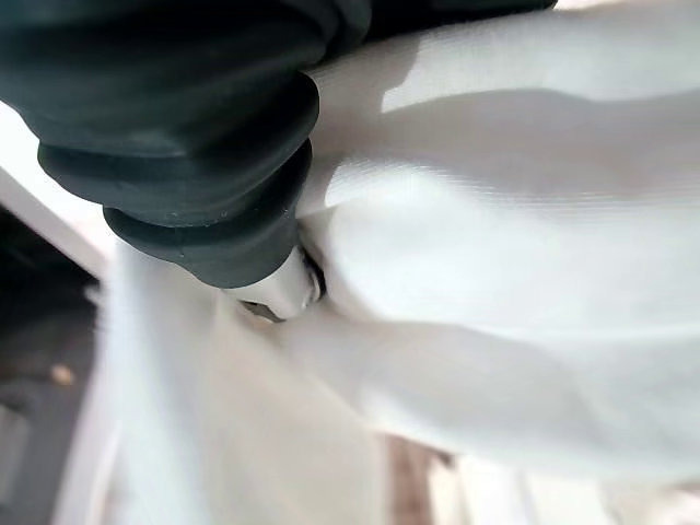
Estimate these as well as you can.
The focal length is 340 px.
Depth to the spot at 468,54, please.
A: 3 centimetres
B: 4 centimetres
C: 6 centimetres
D: 2 centimetres
Answer: C
Find the depth of the spot at 423,31.
A: 12 centimetres
B: 6 centimetres
Answer: B
Could you estimate how far the spot at 549,63 is from the camera?
A: 4 centimetres
B: 3 centimetres
C: 6 centimetres
Answer: C
